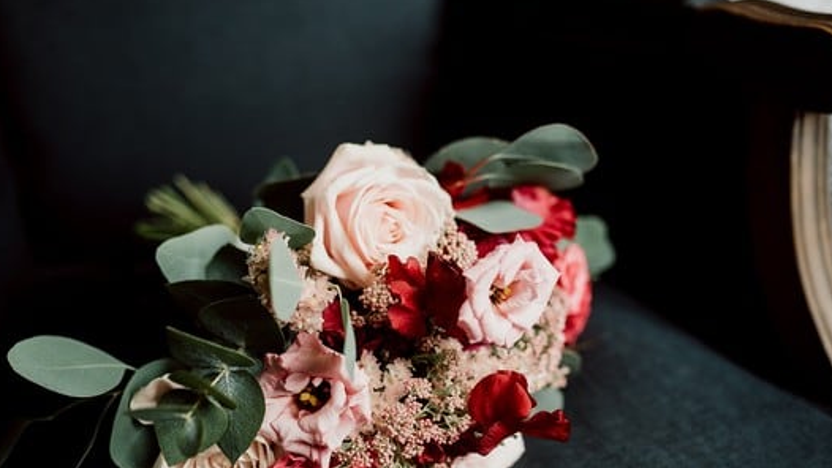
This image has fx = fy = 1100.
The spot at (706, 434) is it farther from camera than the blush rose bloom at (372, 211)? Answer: Yes
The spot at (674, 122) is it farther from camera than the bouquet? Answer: Yes
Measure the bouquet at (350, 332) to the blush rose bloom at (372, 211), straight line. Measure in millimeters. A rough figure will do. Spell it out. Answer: Sixty-six millimetres
